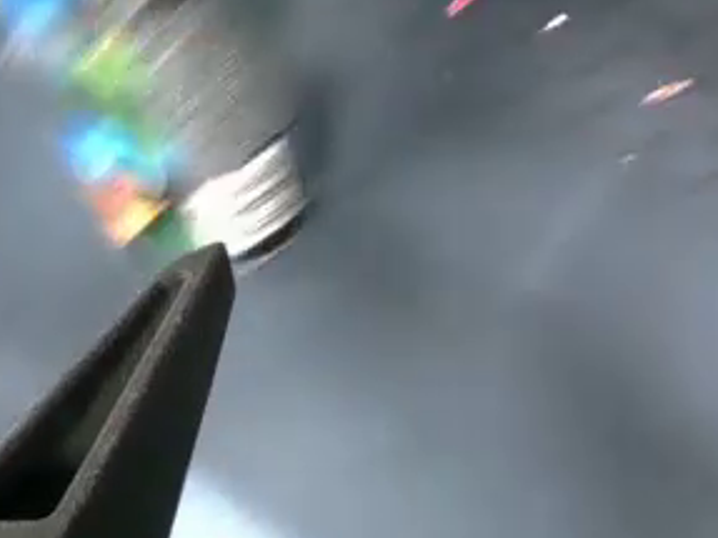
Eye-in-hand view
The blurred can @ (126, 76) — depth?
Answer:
8.2 inches
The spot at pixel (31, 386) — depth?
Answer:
10.9 inches
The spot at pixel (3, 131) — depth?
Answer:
13.4 inches
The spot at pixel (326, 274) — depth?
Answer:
11.5 inches
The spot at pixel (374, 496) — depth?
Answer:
9.8 inches
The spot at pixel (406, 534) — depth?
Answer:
9.5 inches
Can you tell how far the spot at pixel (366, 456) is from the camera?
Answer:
10.0 inches
